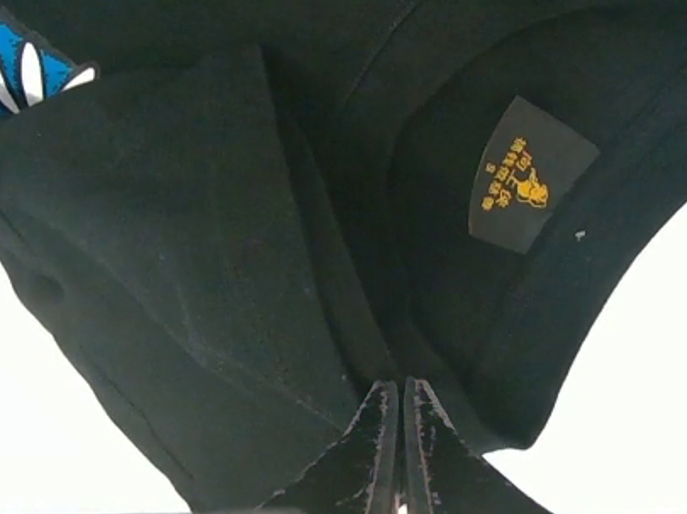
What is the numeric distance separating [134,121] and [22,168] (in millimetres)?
52

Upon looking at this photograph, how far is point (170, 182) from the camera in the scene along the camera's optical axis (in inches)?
9.41

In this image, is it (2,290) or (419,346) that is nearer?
(419,346)

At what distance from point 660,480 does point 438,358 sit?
92 millimetres

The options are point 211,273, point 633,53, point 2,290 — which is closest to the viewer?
point 633,53

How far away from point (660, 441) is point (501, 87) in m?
0.14

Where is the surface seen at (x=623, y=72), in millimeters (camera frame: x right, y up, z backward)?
(86, 57, -202)

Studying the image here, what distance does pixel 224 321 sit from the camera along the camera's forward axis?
22.3cm

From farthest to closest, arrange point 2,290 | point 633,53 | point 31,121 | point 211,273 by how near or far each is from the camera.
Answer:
point 2,290 → point 31,121 → point 211,273 → point 633,53

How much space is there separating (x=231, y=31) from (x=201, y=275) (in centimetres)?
9.0

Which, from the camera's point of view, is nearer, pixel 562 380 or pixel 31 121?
pixel 562 380

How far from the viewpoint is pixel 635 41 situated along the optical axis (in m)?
0.20

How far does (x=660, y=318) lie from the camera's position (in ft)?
0.70

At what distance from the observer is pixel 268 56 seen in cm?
24.6

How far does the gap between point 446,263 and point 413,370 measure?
0.134ft

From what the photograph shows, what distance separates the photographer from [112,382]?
28.9 cm

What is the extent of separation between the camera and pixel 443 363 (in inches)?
9.59

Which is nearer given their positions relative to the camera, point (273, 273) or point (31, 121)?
point (273, 273)

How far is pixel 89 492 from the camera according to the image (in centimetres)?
33.1

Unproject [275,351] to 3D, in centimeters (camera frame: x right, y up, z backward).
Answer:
(-2.1, -3.0, -21.1)

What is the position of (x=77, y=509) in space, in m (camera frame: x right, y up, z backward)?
(-0.135, -0.128, -0.337)

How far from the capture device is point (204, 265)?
0.23m

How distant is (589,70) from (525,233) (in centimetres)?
5.6
